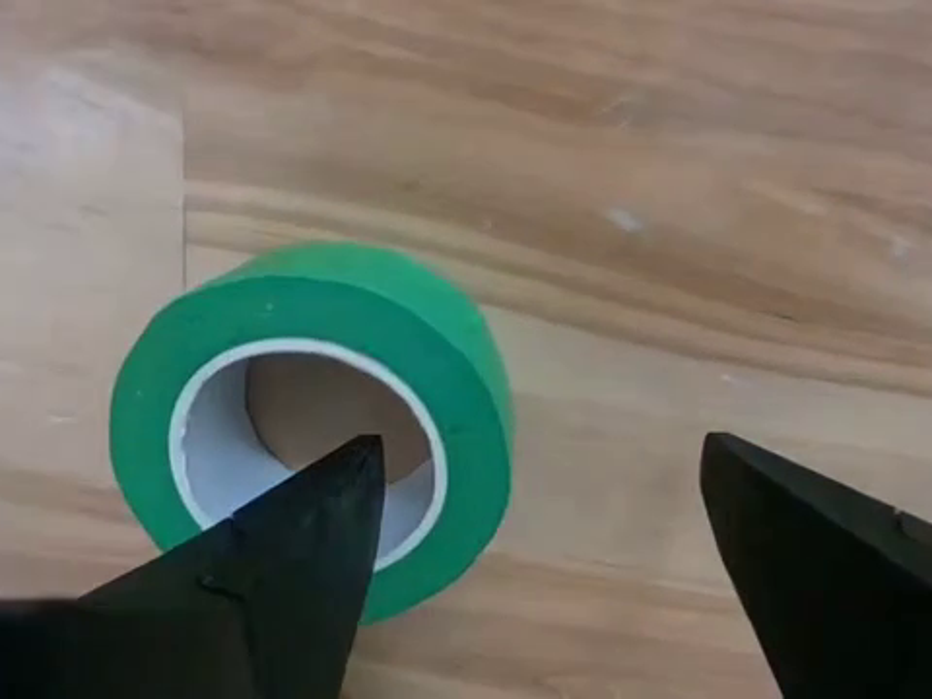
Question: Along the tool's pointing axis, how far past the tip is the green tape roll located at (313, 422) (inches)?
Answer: About 0.7 inches

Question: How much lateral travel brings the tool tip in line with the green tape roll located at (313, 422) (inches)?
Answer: Left 1.8 inches

